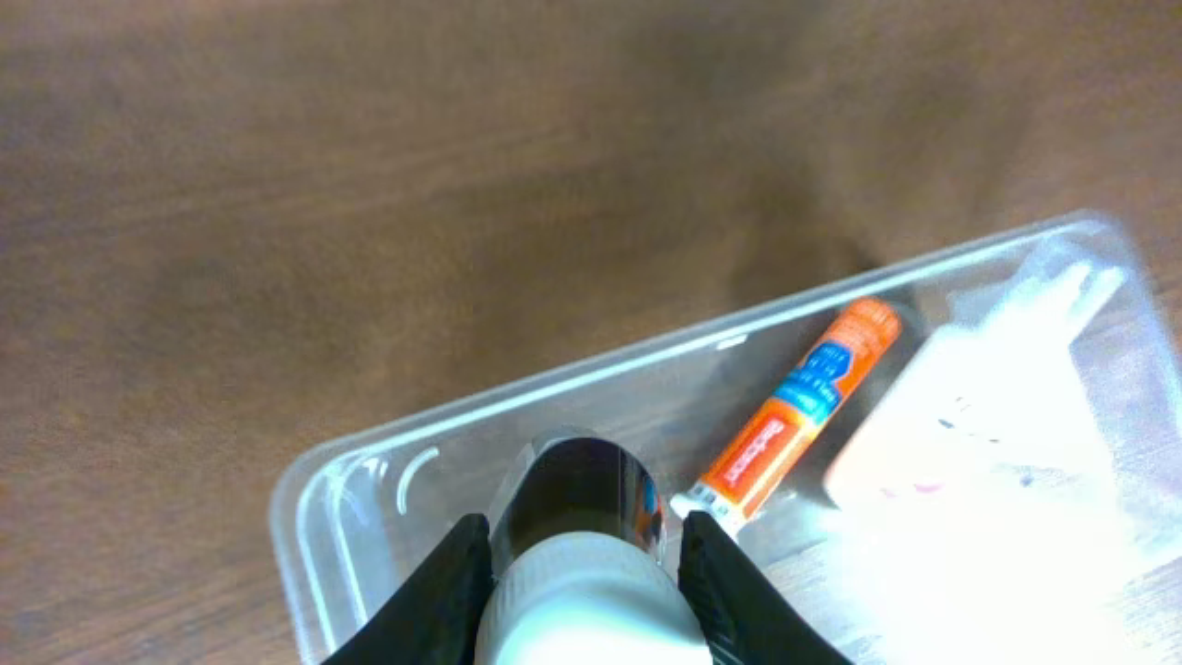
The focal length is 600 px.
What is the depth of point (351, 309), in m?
0.270
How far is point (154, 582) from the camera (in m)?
0.242
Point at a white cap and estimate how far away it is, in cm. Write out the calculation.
Pixel: (588, 606)
Opposite edges: (490, 598), (684, 598)
Size in pixels = 684 - 490 = 194 px
Real size ≈ 2.5 cm
Depth = focal length · real size / size in pixels = 600 · 2.5 / 194 = 7.7 cm
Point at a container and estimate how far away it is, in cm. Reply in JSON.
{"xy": [375, 492], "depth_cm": 26.2}
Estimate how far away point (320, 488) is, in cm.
25.8
